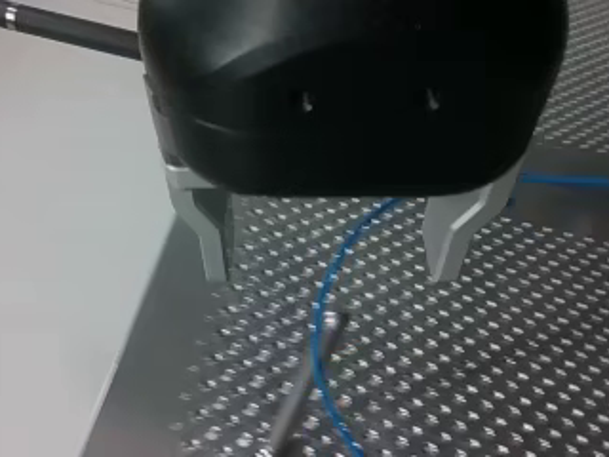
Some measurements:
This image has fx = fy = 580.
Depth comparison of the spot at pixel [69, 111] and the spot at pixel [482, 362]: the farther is the spot at pixel [69, 111].
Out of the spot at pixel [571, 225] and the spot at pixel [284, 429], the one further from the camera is the spot at pixel [571, 225].
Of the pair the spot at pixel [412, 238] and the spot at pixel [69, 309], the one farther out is the spot at pixel [412, 238].
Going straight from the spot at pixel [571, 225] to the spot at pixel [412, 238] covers 165 millimeters.
